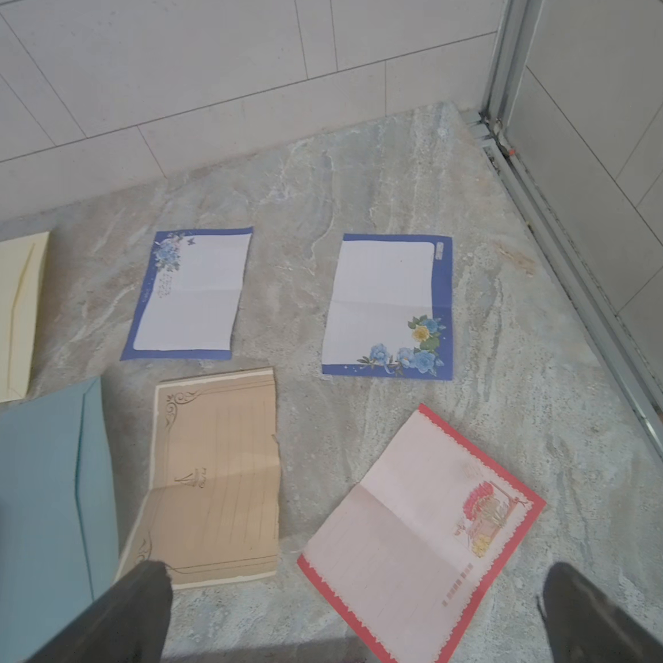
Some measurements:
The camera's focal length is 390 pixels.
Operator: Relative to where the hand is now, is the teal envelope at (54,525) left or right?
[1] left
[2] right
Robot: 1
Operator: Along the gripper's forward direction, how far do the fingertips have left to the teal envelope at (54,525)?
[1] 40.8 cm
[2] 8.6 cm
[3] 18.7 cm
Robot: 3
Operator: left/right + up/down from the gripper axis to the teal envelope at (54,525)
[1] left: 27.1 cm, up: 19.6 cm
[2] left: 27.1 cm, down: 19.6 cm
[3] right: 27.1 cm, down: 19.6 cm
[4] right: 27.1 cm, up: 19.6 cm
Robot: 2
